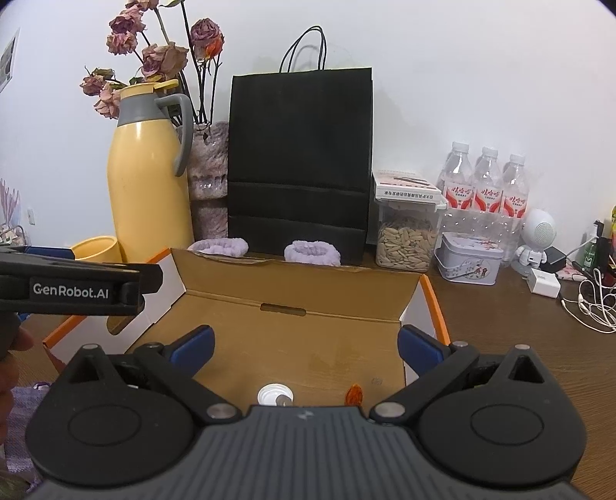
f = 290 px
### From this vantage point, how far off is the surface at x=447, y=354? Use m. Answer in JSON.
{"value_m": 0.091}

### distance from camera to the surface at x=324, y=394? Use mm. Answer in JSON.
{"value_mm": 241}

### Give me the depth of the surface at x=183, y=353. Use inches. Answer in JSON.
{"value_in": 3.9}

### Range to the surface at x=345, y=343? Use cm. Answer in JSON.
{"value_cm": 30.4}

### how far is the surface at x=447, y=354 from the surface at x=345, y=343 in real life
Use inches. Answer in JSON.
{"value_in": 8.7}

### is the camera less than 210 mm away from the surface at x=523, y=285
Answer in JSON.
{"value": false}

